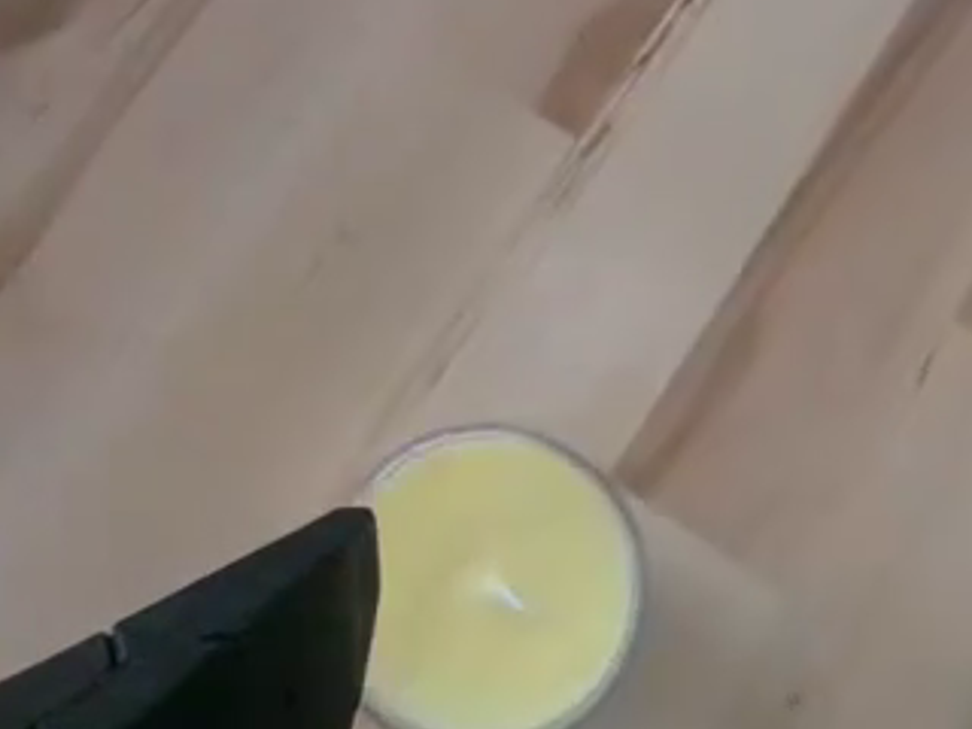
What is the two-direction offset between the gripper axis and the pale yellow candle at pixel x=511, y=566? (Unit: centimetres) left: 2.5 centimetres / down: 2.6 centimetres
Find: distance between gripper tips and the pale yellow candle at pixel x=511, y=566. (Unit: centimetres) 5.6 centimetres
